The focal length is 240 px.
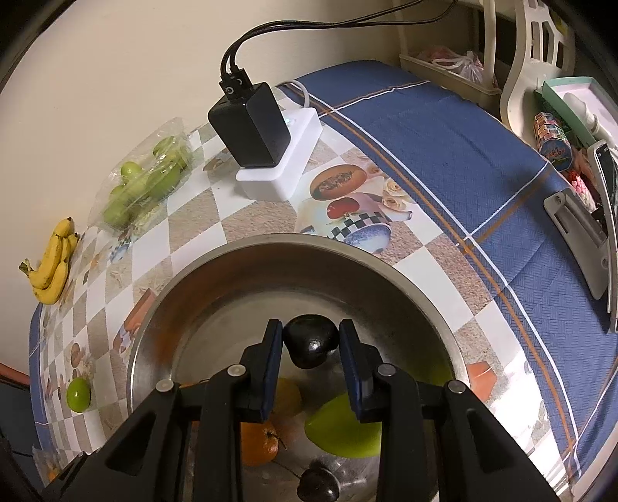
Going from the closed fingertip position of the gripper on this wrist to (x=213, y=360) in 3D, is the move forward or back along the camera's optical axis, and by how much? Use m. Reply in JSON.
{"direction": "forward", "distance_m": 0.026}

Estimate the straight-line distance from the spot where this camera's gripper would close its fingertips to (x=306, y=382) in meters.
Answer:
0.037

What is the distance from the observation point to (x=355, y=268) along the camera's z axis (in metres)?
0.131

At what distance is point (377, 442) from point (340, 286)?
93mm

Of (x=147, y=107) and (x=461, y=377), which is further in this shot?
(x=147, y=107)

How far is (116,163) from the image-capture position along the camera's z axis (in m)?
0.298

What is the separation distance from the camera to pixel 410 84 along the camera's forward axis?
0.818 feet

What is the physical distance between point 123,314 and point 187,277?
0.444 ft

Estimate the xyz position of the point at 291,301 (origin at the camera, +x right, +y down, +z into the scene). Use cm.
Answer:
(-1.1, 2.4, 15.8)

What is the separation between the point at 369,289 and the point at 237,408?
0.094m

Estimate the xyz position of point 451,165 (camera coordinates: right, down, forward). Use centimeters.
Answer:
(13.1, -9.2, 17.3)

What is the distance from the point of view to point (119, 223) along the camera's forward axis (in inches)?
10.00

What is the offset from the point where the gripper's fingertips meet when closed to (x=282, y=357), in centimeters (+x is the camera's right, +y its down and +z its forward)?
(-1.7, 2.4, 1.7)

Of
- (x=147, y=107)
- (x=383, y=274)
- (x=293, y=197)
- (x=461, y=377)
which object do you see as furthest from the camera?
(x=147, y=107)

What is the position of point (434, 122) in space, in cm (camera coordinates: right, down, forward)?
(14.1, -16.0, 20.2)

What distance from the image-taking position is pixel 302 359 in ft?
0.356

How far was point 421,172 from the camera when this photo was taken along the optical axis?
0.178 m

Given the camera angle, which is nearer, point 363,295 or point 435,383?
point 435,383

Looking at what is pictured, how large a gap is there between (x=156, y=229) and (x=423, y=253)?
0.909ft

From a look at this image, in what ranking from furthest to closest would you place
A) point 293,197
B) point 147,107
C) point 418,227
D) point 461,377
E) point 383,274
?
point 147,107 > point 293,197 > point 418,227 > point 383,274 > point 461,377

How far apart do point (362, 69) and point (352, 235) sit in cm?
35.2

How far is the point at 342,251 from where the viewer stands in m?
0.132

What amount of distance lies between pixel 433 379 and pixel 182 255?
0.228 m

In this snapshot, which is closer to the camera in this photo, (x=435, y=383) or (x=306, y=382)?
(x=435, y=383)

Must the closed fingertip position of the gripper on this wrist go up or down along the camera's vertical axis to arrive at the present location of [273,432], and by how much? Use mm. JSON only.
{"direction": "down", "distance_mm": 60}

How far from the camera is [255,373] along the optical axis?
77 millimetres

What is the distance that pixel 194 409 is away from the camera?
6.3 cm
